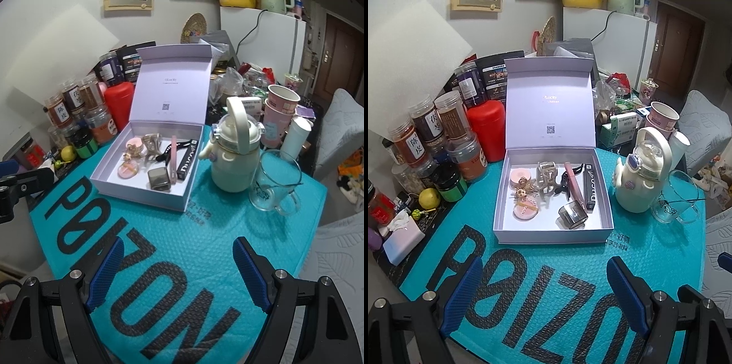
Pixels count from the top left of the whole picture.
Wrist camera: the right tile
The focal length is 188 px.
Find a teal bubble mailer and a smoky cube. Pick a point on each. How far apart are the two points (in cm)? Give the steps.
Teal bubble mailer: at (574, 274), depth: about 33.8 cm
Smoky cube: at (572, 215), depth: about 36.7 cm
Offset in the image plane: about 11.1 cm
Depth offset = 36.7 - 33.8 = 2.9 cm
Straight-line distance = sqrt(offset in the image plane^2 + depth offset^2) = sqrt(11.1^2 + 2.9^2) = 11.5 cm
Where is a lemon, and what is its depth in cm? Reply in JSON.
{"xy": [429, 198], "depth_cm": 39.9}
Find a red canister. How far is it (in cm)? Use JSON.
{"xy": [486, 134], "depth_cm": 42.5}
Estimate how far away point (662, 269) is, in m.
0.328
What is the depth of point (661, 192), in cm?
34.1
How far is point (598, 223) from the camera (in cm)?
39.2
